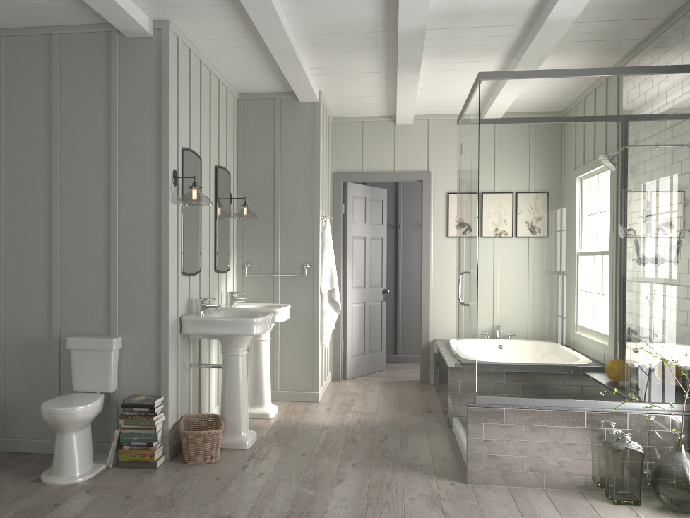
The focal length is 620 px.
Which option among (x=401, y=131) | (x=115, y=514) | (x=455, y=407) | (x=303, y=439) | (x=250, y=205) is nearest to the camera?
(x=115, y=514)

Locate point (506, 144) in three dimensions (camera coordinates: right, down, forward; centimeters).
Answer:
(92, -65, 364)

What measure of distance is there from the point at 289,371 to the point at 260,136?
7.02 ft

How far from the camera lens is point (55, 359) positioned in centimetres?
394

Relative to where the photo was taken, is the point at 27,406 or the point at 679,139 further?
the point at 27,406

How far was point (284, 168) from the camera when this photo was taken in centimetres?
562

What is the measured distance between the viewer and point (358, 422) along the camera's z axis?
4.93 meters

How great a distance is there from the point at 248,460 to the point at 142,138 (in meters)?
2.15

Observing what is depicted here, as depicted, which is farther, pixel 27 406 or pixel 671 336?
pixel 27 406

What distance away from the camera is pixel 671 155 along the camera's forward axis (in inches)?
141

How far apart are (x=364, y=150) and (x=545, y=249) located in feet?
10.8

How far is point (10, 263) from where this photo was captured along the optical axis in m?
3.97

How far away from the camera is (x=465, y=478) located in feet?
12.2

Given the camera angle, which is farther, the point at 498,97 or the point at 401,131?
the point at 401,131

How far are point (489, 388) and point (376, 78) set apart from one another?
278 cm

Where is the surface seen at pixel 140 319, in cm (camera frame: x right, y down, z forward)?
(-131, 39, 390)

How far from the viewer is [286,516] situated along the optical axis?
3.09m

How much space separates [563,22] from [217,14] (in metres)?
2.06

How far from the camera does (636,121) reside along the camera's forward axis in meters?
3.59

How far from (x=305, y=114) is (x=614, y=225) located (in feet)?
9.67

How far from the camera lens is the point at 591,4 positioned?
12.4 ft

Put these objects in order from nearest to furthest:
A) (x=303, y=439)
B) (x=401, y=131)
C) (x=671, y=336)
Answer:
(x=671, y=336) → (x=303, y=439) → (x=401, y=131)

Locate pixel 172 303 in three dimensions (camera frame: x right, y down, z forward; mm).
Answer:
(-1114, 288, 3970)
